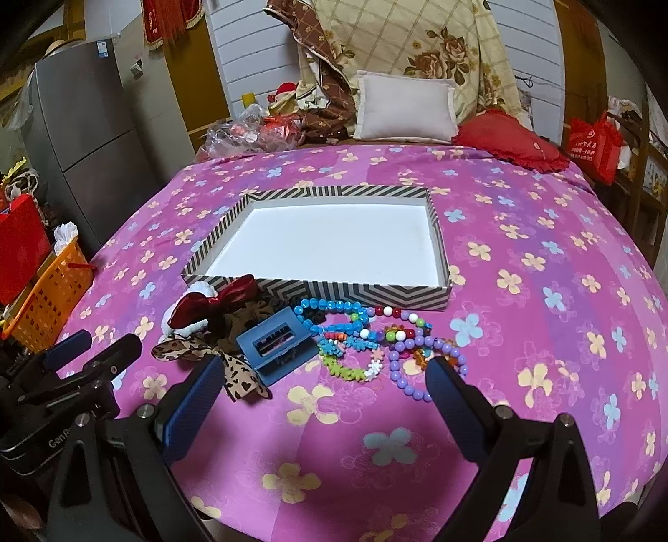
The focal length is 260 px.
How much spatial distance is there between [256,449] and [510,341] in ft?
0.874

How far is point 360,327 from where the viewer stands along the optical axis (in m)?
0.241

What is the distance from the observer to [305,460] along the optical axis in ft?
0.564

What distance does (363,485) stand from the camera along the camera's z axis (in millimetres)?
150

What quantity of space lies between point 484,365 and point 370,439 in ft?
0.413

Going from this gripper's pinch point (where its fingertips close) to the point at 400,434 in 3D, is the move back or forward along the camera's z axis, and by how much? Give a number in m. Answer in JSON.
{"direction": "forward", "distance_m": 0.046}

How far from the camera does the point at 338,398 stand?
20.8 centimetres

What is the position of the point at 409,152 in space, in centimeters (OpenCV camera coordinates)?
(23.3, -35.7, 59.0)

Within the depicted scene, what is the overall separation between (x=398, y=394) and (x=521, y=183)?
0.580 m

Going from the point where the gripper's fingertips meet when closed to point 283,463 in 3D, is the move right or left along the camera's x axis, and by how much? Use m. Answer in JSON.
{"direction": "left", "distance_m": 0.033}

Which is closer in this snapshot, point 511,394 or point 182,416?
point 182,416

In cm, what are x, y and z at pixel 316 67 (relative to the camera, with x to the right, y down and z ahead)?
(-2.2, -87.5, 74.9)

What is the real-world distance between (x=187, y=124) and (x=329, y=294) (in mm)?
1554

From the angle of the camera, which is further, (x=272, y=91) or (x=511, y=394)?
(x=272, y=91)

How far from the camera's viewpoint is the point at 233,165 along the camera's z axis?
0.775 m

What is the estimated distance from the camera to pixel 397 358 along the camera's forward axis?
21.5 cm

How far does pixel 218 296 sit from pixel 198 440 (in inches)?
5.87

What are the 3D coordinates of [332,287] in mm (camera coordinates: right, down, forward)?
(10, 2, 257)

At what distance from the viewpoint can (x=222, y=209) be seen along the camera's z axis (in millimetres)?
523

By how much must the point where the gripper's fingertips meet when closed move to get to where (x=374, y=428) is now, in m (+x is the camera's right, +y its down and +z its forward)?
(0.042, 0.081, 0.054)

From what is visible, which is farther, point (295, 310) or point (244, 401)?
point (295, 310)

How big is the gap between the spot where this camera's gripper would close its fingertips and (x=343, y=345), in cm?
11.6

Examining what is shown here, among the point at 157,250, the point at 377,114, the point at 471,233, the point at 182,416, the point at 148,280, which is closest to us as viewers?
the point at 182,416

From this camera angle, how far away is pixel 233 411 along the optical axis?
0.211 m

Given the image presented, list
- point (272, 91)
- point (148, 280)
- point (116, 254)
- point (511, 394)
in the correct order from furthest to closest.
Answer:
point (272, 91), point (116, 254), point (148, 280), point (511, 394)

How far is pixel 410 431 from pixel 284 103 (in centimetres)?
121.2

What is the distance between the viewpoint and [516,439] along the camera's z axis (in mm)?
48
